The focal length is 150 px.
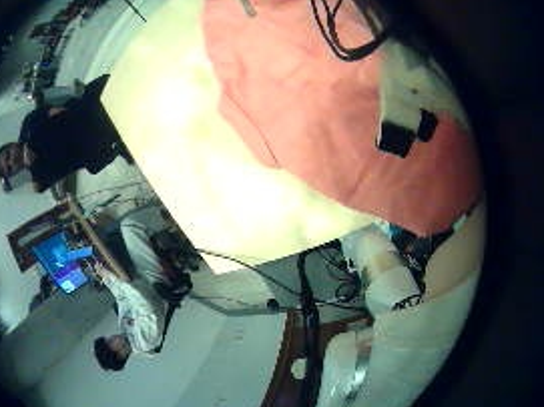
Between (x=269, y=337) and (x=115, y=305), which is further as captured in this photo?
(x=269, y=337)

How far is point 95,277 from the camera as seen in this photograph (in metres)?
0.783

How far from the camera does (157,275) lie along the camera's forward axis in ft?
2.470

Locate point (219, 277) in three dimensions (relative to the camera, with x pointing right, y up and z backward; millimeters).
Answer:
(-548, -854, -1513)

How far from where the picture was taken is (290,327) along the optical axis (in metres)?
1.371

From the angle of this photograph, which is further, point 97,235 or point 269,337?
point 269,337

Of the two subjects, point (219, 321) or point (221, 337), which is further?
point (219, 321)

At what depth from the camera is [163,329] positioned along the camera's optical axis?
0.612m

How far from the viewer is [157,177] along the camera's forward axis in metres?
0.331

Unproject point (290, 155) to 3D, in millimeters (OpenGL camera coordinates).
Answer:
(32, 79, -255)

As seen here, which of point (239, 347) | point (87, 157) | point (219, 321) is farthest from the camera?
point (219, 321)

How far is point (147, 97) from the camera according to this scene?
0.812 ft

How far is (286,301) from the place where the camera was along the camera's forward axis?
2.232ft

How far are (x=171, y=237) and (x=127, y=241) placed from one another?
608mm

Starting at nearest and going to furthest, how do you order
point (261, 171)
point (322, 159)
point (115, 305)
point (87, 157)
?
point (322, 159) < point (261, 171) < point (87, 157) < point (115, 305)

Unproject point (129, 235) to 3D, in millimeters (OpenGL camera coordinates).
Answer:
(-873, -196, -639)

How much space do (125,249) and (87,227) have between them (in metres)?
0.355

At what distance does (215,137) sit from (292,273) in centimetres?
57.3

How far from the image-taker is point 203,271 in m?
1.518

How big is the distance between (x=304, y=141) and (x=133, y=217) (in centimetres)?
106.8

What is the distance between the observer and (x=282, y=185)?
31.1cm

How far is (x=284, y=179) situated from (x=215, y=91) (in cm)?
22.4

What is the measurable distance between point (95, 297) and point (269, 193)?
9.330ft
